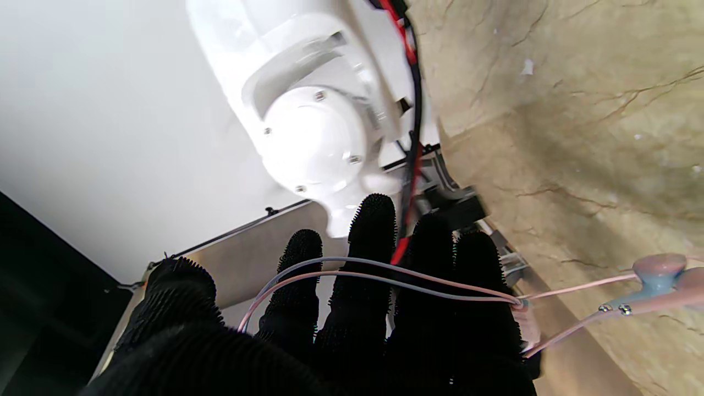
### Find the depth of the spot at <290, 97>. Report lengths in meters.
0.193 m

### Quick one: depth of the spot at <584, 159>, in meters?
0.324 m

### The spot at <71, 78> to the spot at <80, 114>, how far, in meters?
0.172 m

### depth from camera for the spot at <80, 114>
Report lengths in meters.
1.464 m

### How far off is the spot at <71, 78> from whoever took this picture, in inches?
53.9 in

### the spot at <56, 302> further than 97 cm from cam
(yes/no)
Yes

